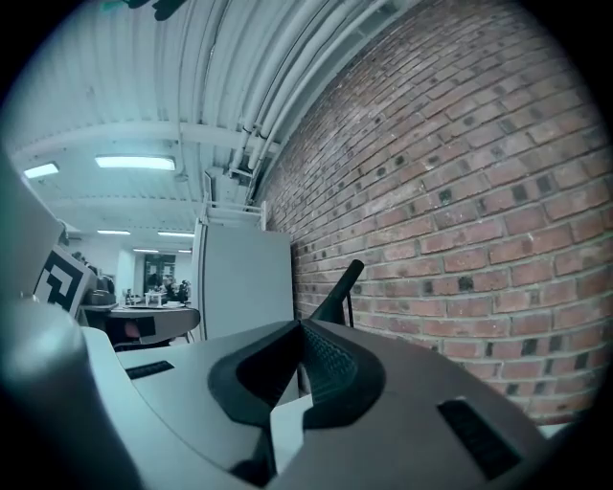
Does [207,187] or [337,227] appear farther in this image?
[207,187]

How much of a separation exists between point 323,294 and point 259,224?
1.220m

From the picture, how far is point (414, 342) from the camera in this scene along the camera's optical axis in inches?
12.77

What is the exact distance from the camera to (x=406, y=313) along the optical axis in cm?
36.3

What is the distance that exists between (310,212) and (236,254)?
473 millimetres

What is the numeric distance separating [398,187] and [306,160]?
724mm

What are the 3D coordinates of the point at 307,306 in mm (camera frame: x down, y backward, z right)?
(343, -803, 13)

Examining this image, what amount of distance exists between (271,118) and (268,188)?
77.7 centimetres

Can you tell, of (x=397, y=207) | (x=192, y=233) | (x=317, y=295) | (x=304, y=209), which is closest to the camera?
(x=397, y=207)

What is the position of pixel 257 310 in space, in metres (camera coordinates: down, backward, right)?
(0.326, -0.694, -0.250)

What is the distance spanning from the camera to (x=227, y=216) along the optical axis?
1.354 metres

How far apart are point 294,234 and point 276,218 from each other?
41.1 centimetres

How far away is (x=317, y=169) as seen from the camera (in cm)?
79.9

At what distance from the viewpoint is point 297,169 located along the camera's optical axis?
101.8 cm

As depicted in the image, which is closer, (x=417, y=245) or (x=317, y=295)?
(x=417, y=245)

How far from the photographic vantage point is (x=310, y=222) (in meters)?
0.830

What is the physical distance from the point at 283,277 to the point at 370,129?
2.782 ft

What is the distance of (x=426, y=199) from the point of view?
0.333 meters

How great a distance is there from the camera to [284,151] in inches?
50.19

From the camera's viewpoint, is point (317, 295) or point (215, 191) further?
point (215, 191)

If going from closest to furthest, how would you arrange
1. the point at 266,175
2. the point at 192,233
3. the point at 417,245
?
the point at 417,245
the point at 266,175
the point at 192,233

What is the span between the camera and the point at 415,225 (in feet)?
1.196

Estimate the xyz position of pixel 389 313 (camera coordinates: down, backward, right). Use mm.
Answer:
(215, -410, 273)
